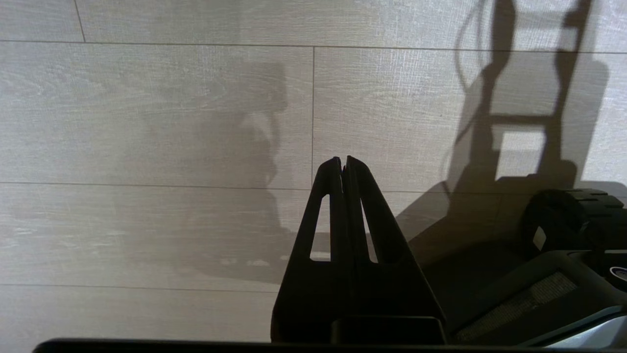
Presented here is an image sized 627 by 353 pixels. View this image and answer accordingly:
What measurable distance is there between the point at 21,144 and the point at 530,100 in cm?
70.7

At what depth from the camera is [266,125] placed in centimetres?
43.5

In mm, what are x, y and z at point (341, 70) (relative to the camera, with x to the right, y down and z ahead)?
(33, -138, 405)

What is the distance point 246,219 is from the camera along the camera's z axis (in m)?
0.495

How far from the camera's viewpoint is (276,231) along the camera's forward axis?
50.2 centimetres

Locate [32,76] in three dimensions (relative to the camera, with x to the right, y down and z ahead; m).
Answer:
(-0.374, -0.135, 0.419)

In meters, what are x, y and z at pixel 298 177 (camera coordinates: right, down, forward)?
(-0.025, -0.003, 0.464)

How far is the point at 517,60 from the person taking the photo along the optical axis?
0.395 metres

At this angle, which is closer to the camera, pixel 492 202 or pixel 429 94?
pixel 429 94

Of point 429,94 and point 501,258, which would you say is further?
point 501,258

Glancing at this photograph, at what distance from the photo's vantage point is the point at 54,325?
0.603 meters

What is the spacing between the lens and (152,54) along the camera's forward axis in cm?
40.3

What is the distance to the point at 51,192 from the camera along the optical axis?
0.488m

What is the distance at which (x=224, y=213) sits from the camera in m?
0.491

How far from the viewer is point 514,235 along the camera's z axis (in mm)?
495

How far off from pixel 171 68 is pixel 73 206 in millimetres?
284

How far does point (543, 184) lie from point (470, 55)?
0.223 metres

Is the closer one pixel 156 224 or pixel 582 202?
pixel 582 202

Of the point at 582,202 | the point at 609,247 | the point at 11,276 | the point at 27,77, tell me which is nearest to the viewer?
the point at 609,247

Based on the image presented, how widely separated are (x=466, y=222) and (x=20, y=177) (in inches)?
26.82

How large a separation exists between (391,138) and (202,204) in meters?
0.296

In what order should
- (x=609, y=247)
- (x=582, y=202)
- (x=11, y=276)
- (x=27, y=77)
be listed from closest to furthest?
1. (x=609, y=247)
2. (x=582, y=202)
3. (x=27, y=77)
4. (x=11, y=276)

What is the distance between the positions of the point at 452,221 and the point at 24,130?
63.8 centimetres
